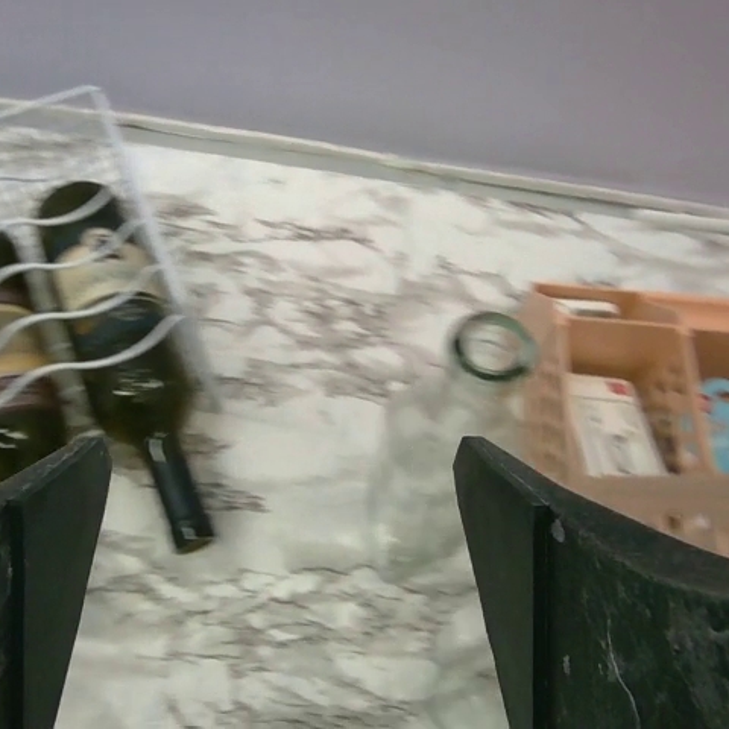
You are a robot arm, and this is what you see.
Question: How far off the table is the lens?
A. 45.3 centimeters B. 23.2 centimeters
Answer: A. 45.3 centimeters

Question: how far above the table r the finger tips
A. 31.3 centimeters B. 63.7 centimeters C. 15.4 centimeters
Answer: A. 31.3 centimeters

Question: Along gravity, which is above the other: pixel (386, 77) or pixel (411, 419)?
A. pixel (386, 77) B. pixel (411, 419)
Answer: B. pixel (411, 419)

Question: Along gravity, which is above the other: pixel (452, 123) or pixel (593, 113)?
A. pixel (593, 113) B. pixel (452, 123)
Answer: A. pixel (593, 113)

